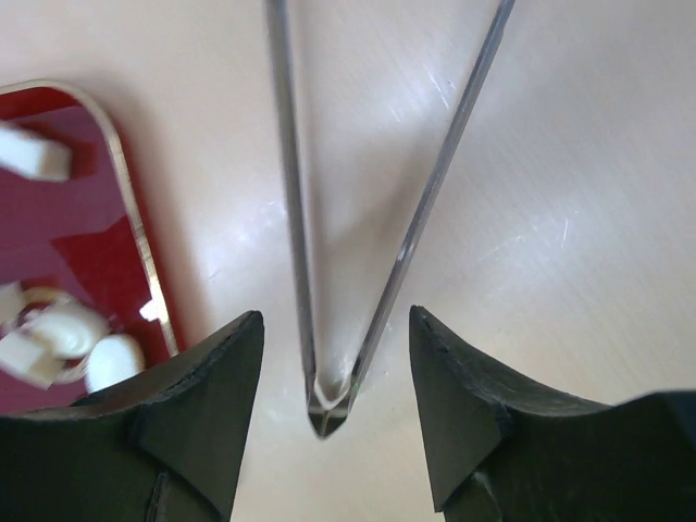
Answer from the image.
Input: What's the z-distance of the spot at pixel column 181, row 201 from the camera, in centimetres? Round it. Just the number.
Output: 21
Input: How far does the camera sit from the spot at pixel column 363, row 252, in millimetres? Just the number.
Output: 206
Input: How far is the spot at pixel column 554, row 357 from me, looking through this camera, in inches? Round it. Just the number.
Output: 8
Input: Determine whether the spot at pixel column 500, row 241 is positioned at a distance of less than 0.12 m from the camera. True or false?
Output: False
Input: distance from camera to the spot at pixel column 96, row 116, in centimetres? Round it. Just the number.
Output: 20
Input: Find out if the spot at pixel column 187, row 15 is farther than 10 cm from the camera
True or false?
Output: True
